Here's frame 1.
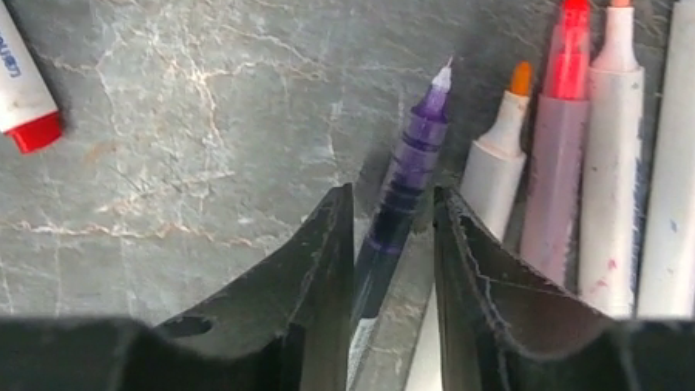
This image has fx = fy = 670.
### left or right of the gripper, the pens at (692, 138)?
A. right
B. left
A. right

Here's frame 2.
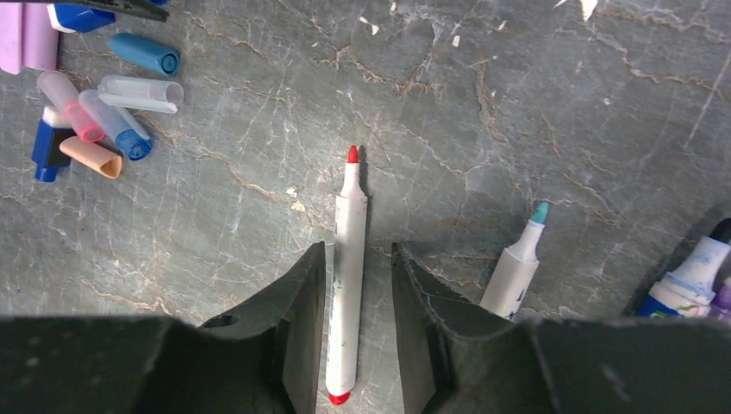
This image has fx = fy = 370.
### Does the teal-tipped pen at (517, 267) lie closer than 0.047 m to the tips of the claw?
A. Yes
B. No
B. No

